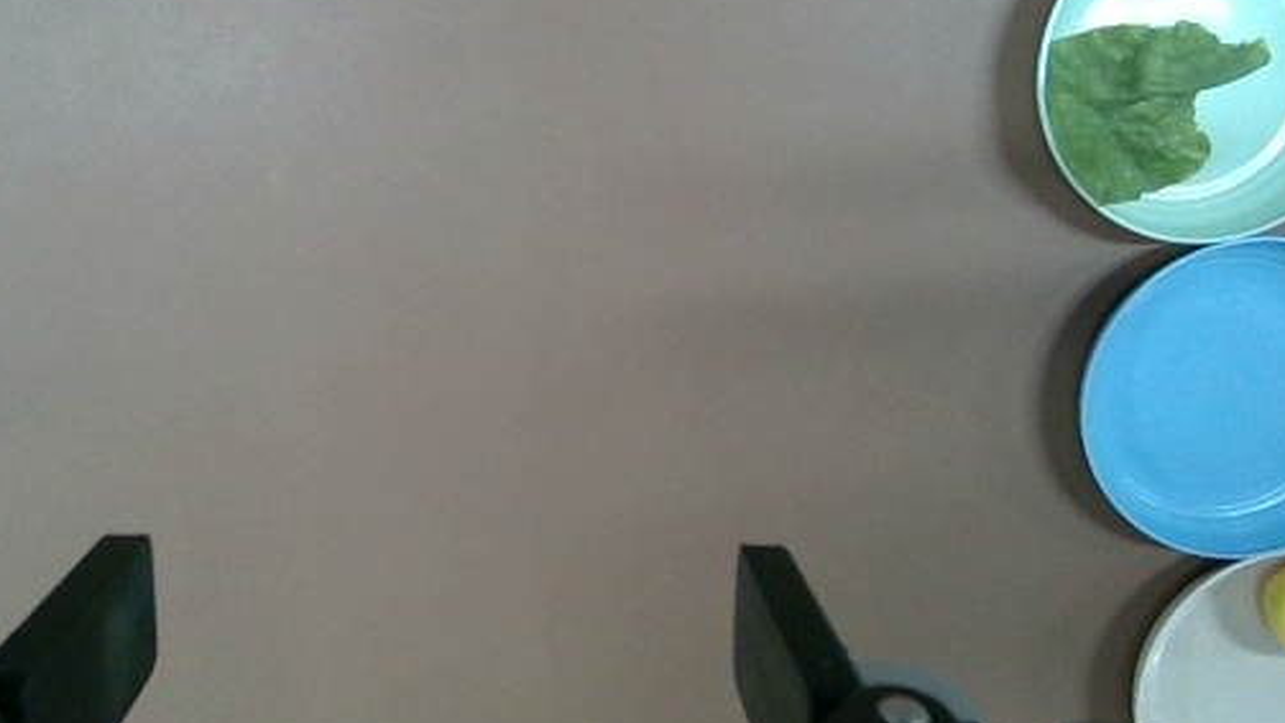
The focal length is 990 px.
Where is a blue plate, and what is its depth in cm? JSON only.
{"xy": [1201, 374], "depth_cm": 59.5}
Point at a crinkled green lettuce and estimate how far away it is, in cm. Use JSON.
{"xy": [1122, 80], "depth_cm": 57.0}
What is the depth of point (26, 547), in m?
0.616
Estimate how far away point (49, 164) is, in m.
0.587
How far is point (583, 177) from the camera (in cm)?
58.9
